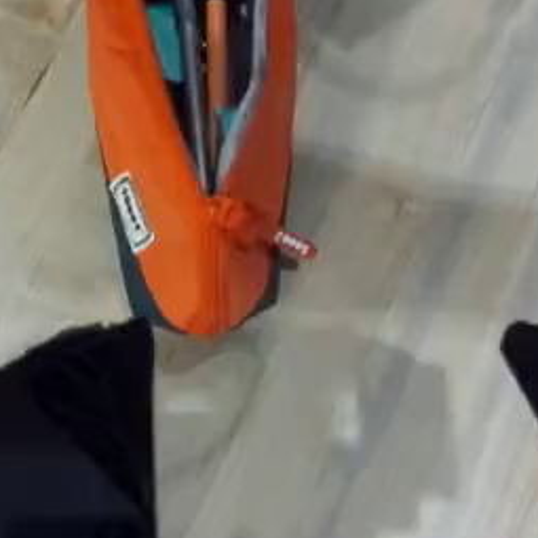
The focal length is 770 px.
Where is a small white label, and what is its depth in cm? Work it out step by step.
Position in the image: (123, 188)
Opposite edges: (117, 178), (144, 247)
Apparent size = sqrt((144 - 117)^2 + (247 - 178)^2) = 74 px
Actual size ≈ 3.5 cm
Depth = focal length * actual size / apparent size = 770 * 3.5 / 74 = 36.4 cm
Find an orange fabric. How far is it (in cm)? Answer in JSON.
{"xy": [207, 273], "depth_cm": 33.7}
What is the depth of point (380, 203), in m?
0.417
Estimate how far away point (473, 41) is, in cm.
43.2
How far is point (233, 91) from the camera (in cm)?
39.1
